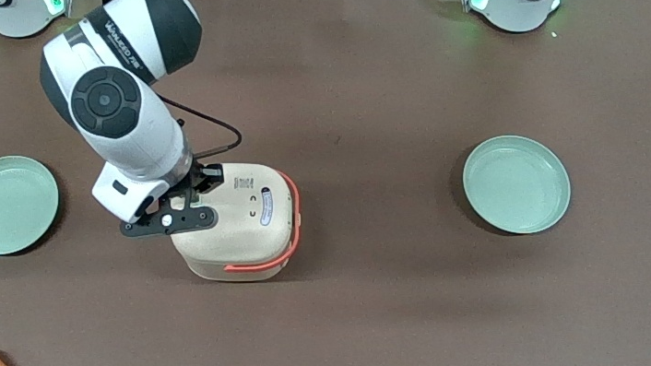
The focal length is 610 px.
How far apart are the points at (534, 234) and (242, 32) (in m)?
0.704
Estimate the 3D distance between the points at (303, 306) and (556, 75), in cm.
71.1
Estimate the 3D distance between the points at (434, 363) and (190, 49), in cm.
68.9
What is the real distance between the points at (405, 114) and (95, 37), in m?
0.747
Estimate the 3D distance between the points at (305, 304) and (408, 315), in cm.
18.0
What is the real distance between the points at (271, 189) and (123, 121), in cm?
40.6
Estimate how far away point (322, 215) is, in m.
1.141
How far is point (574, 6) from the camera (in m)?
1.288
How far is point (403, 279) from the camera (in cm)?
109.6
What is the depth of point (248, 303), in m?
1.084
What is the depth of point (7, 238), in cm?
113.6
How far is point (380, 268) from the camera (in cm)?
110.1
